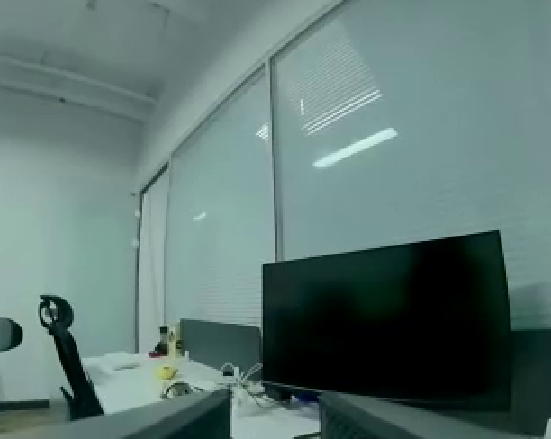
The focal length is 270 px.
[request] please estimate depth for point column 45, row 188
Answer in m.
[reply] Somewhere near 2.39m.
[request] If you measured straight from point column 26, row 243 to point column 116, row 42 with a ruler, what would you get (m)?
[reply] It's about 2.31m.
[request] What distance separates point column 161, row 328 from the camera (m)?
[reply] 1.64m, roughly.
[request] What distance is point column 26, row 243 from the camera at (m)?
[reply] Around 2.12m.
